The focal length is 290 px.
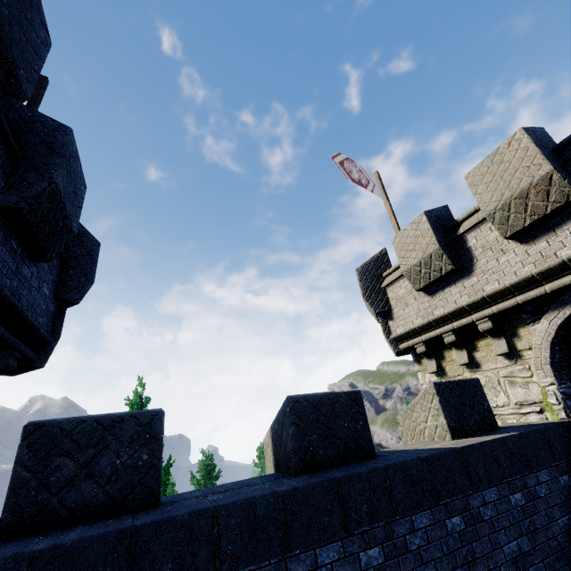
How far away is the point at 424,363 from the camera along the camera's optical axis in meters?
8.64

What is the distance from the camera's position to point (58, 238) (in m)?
4.72

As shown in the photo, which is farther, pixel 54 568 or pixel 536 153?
pixel 536 153

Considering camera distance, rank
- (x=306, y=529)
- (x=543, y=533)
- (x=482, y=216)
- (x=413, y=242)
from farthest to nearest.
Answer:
(x=413, y=242) → (x=482, y=216) → (x=543, y=533) → (x=306, y=529)

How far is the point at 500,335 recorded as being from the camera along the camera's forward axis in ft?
21.9

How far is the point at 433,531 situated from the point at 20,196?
22.1ft

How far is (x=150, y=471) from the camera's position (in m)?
3.19

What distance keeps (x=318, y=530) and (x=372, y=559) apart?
70cm

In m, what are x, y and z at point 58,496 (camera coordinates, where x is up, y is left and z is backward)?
(-2.09, 2.25, -2.83)

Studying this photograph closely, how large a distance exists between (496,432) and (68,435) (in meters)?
6.59

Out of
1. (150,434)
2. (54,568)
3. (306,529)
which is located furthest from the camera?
(150,434)

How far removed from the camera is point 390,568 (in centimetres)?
310

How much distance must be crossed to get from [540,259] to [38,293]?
9.58 m

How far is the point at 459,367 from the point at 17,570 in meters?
8.63

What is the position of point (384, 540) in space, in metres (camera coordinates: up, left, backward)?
(-2.86, -1.11, -3.20)

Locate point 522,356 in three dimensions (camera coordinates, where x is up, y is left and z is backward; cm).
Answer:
(-157, -525, -633)

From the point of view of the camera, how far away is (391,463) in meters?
3.65

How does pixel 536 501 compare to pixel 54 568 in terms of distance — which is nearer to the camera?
pixel 54 568

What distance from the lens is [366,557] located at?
3.06 m

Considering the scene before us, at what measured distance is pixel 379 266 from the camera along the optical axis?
10031 mm

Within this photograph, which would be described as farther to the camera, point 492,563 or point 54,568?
point 492,563

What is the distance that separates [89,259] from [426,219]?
8.57 meters

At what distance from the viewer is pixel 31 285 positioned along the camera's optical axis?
4793mm
